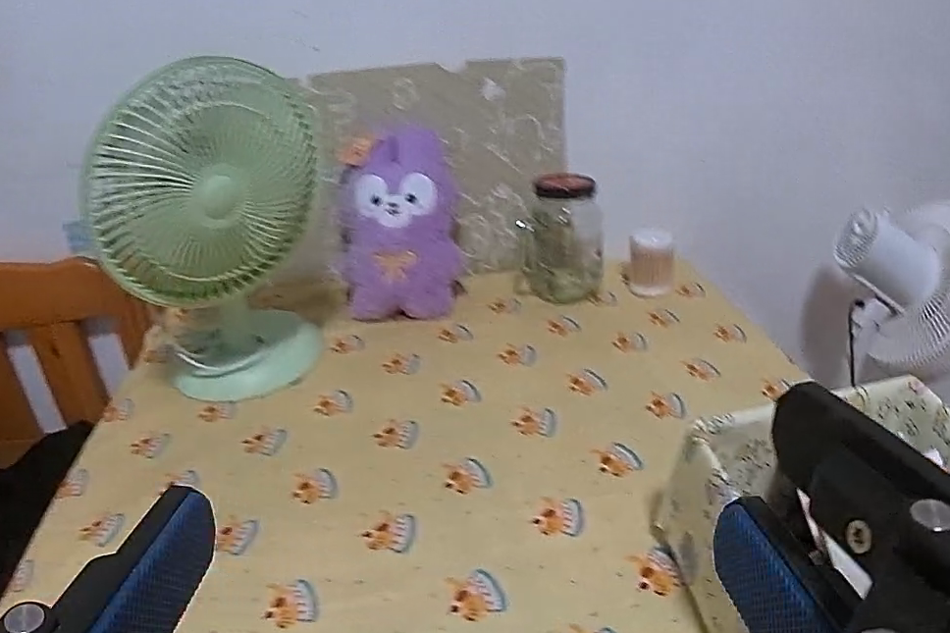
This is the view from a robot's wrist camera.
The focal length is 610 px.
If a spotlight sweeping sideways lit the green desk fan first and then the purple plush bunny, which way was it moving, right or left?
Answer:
right
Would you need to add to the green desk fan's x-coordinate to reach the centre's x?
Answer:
yes
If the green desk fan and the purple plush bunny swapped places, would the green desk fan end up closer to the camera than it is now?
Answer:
no
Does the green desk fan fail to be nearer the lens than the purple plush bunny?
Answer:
no
